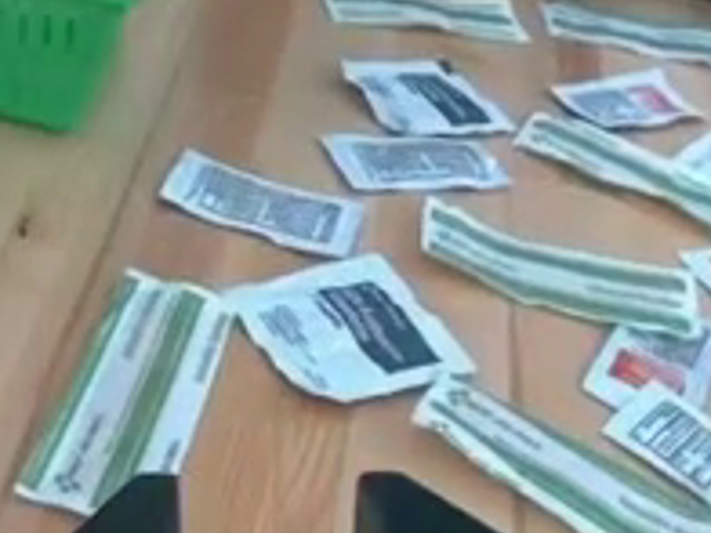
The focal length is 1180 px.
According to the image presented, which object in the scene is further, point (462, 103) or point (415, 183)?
point (462, 103)

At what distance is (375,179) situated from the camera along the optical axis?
16.15 inches

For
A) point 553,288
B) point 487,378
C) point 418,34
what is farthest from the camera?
point 418,34

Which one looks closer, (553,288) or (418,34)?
(553,288)

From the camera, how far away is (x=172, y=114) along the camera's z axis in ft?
1.349

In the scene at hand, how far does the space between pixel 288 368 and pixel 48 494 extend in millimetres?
82

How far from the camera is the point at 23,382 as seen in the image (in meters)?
0.290

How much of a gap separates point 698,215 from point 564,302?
0.091 metres

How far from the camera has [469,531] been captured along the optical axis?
0.307ft

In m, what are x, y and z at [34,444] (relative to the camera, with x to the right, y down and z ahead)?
(-0.078, 0.043, 0.275)

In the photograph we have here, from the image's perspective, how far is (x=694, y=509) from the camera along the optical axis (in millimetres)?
324

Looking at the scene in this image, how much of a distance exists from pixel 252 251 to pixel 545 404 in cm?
9.7

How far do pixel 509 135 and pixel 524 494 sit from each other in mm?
188

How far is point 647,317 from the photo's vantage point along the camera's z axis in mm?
387

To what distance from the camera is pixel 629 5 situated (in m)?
0.599

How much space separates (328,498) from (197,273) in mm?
88

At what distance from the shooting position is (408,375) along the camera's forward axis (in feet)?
1.091

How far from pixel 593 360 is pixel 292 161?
0.397ft

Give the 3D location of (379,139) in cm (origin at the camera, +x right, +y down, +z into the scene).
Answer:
(0.7, -4.5, 43.2)

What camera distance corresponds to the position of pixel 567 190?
0.441m

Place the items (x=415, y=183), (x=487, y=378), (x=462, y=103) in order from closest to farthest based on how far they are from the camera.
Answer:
(x=487, y=378), (x=415, y=183), (x=462, y=103)

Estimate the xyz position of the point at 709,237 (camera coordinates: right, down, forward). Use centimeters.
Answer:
(12.2, -0.9, 44.1)
